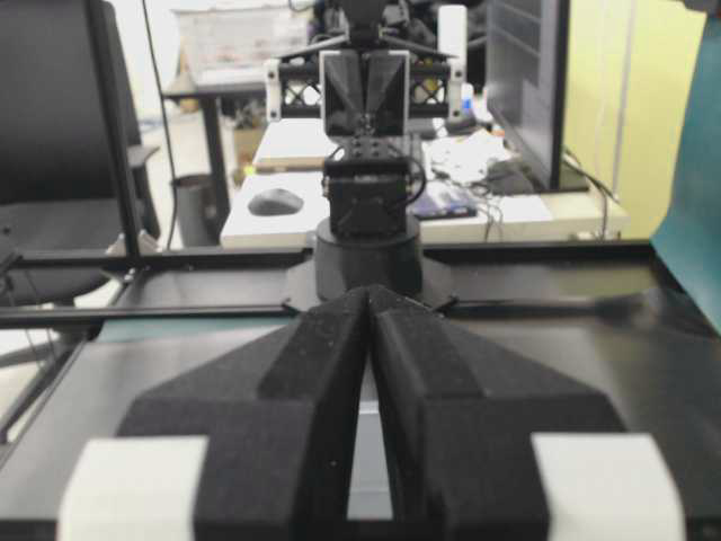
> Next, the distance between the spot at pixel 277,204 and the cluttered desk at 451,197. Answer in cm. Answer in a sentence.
Measured in 3D, the distance from the spot at pixel 277,204 to the cluttered desk at 451,197 is 27.6 cm.
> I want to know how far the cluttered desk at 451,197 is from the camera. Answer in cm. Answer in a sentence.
Seen from the camera, the cluttered desk at 451,197 lies at a depth of 116.7 cm.
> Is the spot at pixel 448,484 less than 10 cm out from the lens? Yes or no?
yes
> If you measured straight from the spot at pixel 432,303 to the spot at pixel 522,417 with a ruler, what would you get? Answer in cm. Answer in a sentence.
Between the spot at pixel 432,303 and the spot at pixel 522,417, the distance is 66.9 cm.
